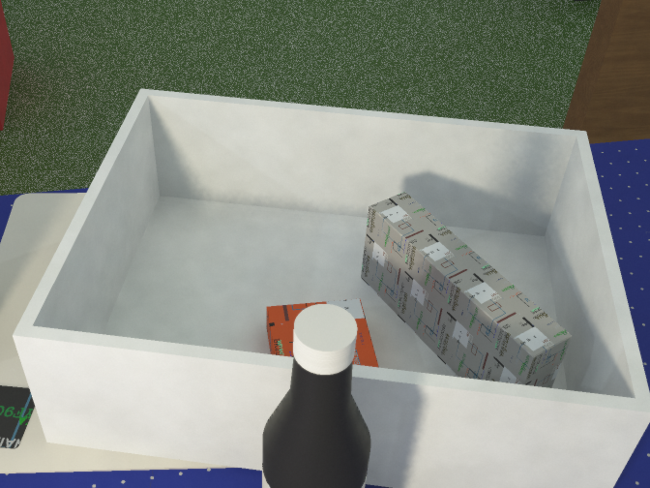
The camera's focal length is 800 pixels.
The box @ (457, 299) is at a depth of 60.6 cm.
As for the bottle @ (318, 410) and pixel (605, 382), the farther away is pixel (605, 382).
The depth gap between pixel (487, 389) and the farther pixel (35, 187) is 151.7 cm.
